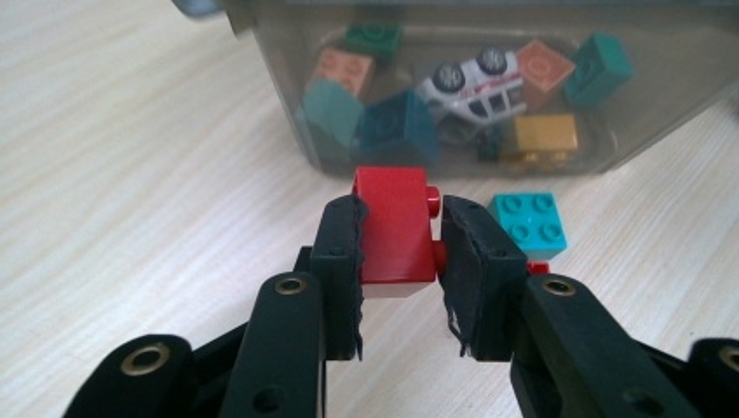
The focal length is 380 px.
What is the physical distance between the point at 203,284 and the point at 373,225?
12.9 cm

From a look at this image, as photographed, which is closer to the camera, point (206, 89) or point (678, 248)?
point (678, 248)

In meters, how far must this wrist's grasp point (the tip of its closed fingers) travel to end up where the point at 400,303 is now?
0.090

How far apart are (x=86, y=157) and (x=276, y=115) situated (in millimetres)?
118

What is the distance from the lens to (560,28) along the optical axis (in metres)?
0.117

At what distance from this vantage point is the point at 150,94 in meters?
0.253

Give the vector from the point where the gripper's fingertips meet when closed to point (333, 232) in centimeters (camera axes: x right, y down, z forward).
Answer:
(-1.8, -0.2, -2.7)

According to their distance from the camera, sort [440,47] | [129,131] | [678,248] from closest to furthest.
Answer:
[440,47] → [678,248] → [129,131]

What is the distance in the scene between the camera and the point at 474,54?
0.427 feet

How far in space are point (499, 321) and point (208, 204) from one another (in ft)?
0.606

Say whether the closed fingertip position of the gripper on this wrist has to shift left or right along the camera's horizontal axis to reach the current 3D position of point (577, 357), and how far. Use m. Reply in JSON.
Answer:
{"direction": "right", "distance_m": 0.020}

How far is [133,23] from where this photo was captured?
11.19 inches

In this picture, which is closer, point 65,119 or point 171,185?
point 171,185

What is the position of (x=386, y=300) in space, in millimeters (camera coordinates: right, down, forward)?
(9, 47, 194)

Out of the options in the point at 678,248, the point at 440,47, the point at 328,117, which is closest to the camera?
the point at 440,47

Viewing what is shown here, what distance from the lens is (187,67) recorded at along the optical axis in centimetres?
26.5

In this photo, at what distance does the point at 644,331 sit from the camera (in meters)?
0.189

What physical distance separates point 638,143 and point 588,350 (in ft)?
0.600

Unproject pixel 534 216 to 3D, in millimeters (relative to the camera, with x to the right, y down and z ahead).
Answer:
(85, 4, 195)

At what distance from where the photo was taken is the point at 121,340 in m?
0.184

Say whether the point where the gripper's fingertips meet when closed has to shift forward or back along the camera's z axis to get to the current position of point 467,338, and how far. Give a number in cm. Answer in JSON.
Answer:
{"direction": "back", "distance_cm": 3.1}

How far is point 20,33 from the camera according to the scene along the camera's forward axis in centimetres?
27.7

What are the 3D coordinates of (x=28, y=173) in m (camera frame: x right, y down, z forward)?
(-0.204, -0.022, 0.225)

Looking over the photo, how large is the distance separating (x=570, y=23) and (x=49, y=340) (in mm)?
256

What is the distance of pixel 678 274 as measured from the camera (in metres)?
0.202

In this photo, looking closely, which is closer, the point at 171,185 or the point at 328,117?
the point at 328,117

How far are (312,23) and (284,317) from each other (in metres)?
0.095
